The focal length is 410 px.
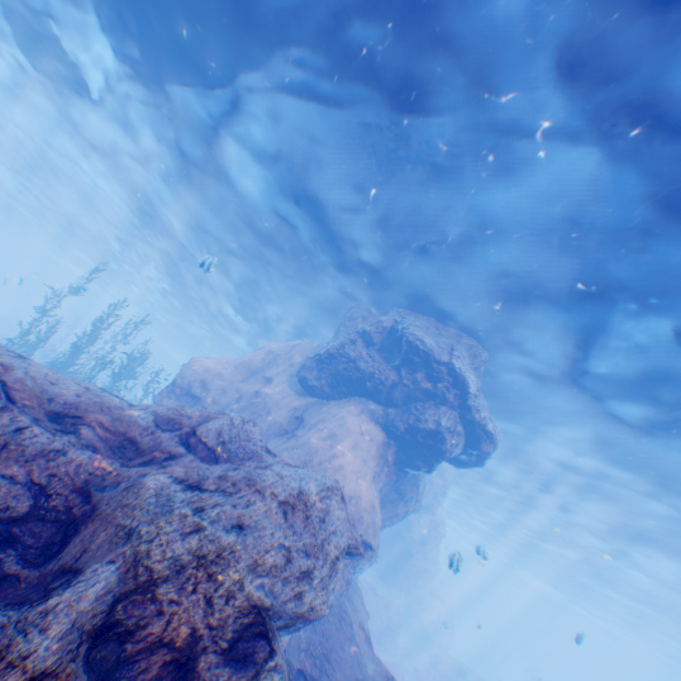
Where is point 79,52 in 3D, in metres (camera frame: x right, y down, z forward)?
(-8.86, -9.72, 13.47)

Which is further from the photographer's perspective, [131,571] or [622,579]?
[622,579]

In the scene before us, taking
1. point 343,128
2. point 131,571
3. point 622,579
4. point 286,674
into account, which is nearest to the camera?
point 131,571

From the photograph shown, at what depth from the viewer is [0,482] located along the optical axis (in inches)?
144

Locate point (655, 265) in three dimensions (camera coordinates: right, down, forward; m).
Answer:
(6.60, -1.57, 8.96)

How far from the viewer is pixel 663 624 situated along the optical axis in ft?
111

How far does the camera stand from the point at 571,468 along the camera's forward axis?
1927 centimetres

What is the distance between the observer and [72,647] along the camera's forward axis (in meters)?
2.77

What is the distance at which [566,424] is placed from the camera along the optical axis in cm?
1625

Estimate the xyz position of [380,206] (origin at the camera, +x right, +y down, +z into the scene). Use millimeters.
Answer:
(1118, -3840, 11880)

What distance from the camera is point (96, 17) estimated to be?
38.3 ft

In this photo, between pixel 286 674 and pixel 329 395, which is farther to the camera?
pixel 329 395

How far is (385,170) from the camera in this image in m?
10.7

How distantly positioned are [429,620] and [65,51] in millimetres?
41394

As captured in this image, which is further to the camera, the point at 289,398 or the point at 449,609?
the point at 449,609

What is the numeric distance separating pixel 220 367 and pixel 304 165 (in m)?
8.42

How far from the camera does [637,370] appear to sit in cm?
1177

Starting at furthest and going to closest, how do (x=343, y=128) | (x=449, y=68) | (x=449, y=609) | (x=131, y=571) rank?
(x=449, y=609), (x=343, y=128), (x=449, y=68), (x=131, y=571)

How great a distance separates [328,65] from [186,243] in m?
15.6

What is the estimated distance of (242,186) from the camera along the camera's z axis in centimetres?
1480

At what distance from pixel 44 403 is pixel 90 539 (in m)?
2.47

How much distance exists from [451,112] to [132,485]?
8822 mm

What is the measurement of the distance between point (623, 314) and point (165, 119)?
1528cm
